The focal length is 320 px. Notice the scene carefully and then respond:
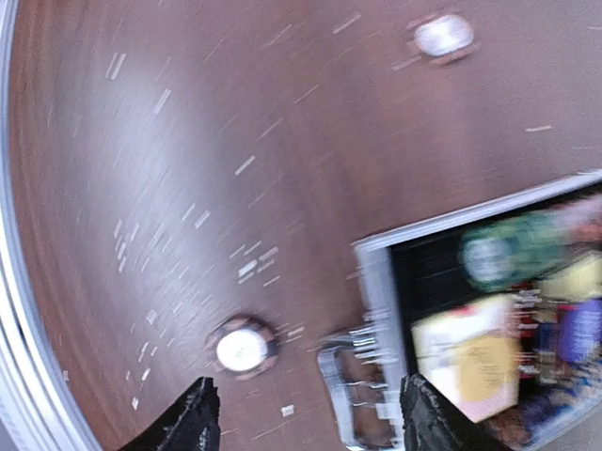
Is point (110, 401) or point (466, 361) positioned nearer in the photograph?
point (466, 361)

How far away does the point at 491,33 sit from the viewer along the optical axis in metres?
0.19

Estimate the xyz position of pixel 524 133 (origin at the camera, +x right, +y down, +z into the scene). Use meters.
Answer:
(0.162, -0.066, 0.192)

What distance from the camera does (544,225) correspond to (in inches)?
6.01

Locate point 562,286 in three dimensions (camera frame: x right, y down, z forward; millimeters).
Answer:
(178, 44, 170)

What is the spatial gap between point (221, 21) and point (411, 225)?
0.19m

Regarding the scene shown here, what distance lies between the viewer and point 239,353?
19.4 cm

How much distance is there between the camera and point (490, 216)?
0.16 m

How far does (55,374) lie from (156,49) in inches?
10.86

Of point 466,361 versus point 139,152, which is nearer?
point 466,361

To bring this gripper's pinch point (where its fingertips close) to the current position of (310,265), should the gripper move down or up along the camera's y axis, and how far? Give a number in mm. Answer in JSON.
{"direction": "up", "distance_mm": 29}

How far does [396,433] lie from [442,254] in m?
0.12

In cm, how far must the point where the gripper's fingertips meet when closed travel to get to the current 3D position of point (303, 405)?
12.6

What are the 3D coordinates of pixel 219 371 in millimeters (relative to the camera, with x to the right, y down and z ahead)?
(-58, 100, 195)

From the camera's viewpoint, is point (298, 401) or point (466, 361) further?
point (298, 401)

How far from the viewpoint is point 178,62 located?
18.7 cm

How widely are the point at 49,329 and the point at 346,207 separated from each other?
25.3 cm

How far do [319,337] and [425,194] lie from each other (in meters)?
0.11

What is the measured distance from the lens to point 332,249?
19.3 cm

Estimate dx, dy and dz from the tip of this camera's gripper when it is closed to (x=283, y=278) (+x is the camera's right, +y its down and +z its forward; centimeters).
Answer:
(-1.5, -2.1, 10.1)

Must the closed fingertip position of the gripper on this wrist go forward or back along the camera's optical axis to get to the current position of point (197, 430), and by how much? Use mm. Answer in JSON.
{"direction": "back", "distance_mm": 21}

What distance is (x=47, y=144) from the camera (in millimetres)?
187

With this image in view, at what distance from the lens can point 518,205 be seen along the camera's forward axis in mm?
159

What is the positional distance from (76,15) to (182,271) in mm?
240

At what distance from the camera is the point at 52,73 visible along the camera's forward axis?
185 mm
